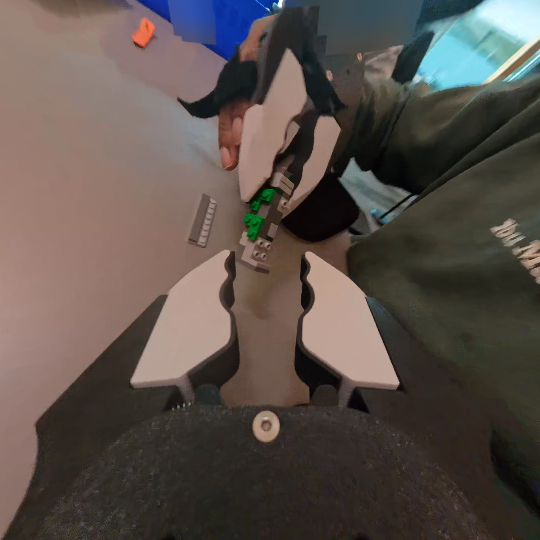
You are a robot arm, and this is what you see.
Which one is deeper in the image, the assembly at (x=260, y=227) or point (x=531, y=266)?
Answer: point (x=531, y=266)
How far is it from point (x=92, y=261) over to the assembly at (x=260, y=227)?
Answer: 12.7 cm
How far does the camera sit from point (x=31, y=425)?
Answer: 11.7 cm
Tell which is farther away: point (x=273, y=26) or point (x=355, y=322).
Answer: point (x=273, y=26)
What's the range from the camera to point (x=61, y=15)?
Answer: 27.8 cm
